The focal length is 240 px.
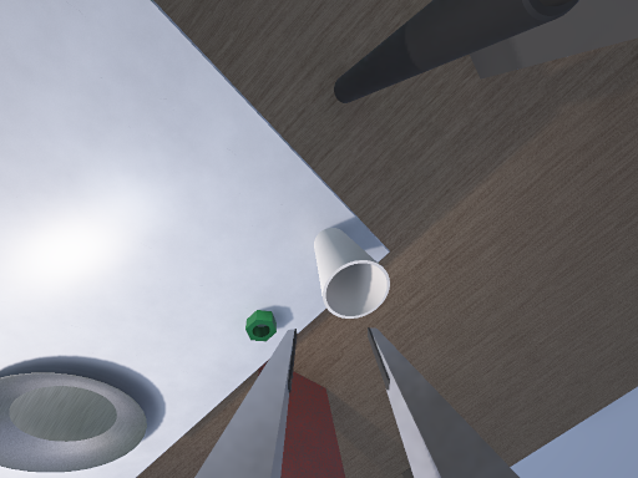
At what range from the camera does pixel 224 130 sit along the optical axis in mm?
246

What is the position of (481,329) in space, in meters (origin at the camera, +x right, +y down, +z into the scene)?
(1.108, 0.616, 1.606)

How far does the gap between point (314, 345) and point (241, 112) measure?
53.61 inches

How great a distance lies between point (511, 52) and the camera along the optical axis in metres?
0.780

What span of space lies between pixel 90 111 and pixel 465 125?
121.8 centimetres

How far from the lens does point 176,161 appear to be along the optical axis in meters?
0.249

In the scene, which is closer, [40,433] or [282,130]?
[40,433]

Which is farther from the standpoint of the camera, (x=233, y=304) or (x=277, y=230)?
(x=233, y=304)

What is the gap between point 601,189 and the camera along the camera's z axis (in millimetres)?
1304

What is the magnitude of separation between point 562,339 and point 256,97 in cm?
268.6

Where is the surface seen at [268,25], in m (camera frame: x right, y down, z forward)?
(-0.163, -0.692, 0.763)

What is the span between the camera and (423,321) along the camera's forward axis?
1.467 m

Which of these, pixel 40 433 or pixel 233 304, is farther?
pixel 40 433

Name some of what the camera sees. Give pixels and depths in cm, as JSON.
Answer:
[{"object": "cup", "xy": [352, 281], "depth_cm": 27.9}, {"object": "plate", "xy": [65, 422], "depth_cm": 35.7}, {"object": "nut", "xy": [261, 331], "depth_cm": 34.9}]

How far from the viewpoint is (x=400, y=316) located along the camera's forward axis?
141.3 cm

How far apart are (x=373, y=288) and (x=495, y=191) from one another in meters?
1.275

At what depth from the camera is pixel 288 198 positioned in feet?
0.942

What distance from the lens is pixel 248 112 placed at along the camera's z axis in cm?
24.4
